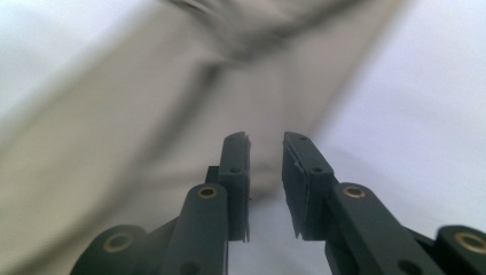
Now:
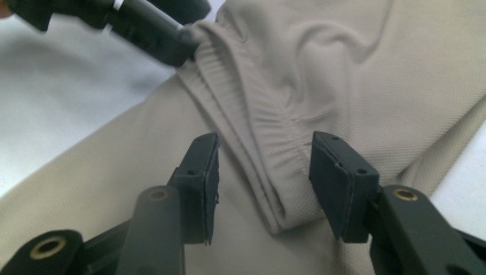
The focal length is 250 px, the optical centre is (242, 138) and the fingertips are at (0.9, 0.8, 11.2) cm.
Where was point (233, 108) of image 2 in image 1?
[228, 12]
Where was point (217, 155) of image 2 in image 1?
[233, 22]
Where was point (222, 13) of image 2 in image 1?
out of view
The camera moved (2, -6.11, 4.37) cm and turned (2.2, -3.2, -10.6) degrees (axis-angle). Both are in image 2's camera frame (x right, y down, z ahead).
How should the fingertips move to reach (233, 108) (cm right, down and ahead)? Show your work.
Same point in image 1: (228, 12)
Lens distortion: small
With the camera's turn undone = (228, 12) rotated by (-2.2, 3.2, 10.6) degrees = (264, 25)
Parallax in y = 25 - 108 = -83 px
Pixels from centre = 25 - 138 = -113 px
Depth = (focal length · move down - pixels from centre · move ahead) / parallax = (250 · (-6.11) - (-113) · 4.37) / (-83) = (-1527.5 - (-493.81)) / (-83) = -1033.69 / (-83) = 12.5 cm
Right of the camera = (x - centre x) · depth / focal length = (233 - 242) · 12.5 / 250 = -0.5 cm
Down from the camera = (y - centre y) · depth / focal length = (108 - 138) · 12.5 / 250 = -1.5 cm
From the fingertips = (right, down, depth) - fingertips = (-0.5, -1.5, 12.5) - (0.9, 0.8, 11.2) = (-1.4, -2.3, 1.3) cm
Is that point where the fingertips would close? no
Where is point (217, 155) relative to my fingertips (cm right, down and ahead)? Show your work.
Same point in image 1: (233, 22)
Lens distortion: small
With the camera's turn undone = (233, 22) rotated by (-2.2, 3.2, 10.6) degrees = (267, 35)
Parallax in y = 35 - 155 = -120 px
Pixels from centre = 35 - 138 = -103 px
Depth = (focal length · move down - pixels from centre · move ahead) / parallax = (250 · (-6.11) - (-103) · 4.37) / (-120) = (-1527.5 - (-450.11)) / (-120) = -1077.39 / (-120) = 9.0 cm
Right of the camera = (x - centre x) · depth / focal length = (217 - 242) · 9.0 / 250 = -0.9 cm
Down from the camera = (y - centre y) · depth / focal length = (155 - 138) · 9.0 / 250 = 0.6 cm
From the fingertips = (right, down, depth) - fingertips = (-0.9, 0.6, 9.0) - (0.9, 0.8, 11.2) = (-1.8, -0.2, -2.2) cm
Is that point where the fingertips would close? yes
